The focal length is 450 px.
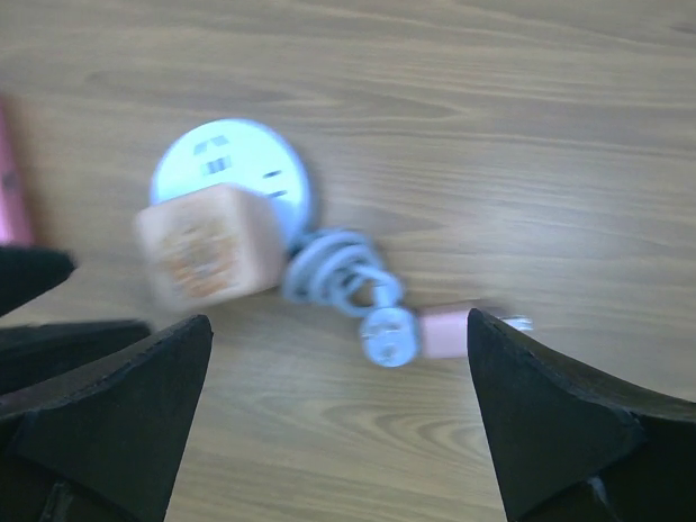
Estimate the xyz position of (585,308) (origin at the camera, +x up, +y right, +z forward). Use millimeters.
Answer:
(-30, 149, 275)

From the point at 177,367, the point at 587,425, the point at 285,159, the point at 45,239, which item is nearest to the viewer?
the point at 587,425

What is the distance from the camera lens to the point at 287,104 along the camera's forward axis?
0.298 metres

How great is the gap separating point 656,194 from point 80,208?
0.385 meters

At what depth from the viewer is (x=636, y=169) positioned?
269mm

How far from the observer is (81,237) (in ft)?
1.052

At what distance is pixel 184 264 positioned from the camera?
215mm

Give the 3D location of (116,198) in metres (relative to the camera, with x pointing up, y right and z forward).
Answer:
(0.044, -0.165, 0.316)

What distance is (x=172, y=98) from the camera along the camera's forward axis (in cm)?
30.8

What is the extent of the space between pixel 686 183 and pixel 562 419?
0.852ft

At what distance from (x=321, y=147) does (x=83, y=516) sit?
24.9cm

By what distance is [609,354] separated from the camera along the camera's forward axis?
0.273 meters

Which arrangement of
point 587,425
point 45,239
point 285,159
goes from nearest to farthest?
point 587,425 < point 285,159 < point 45,239

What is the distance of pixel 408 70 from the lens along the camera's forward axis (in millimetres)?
286

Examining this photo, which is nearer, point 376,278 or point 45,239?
point 376,278

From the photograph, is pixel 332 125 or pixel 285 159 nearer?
pixel 285 159

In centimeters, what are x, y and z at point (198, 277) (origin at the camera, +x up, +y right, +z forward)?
(-0.8, -7.2, 21.5)

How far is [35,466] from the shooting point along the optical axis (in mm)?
68

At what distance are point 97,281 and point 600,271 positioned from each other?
342 mm

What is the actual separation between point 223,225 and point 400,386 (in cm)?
15.9

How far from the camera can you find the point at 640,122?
268mm

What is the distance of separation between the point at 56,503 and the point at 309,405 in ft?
0.776

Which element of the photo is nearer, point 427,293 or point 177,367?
point 177,367
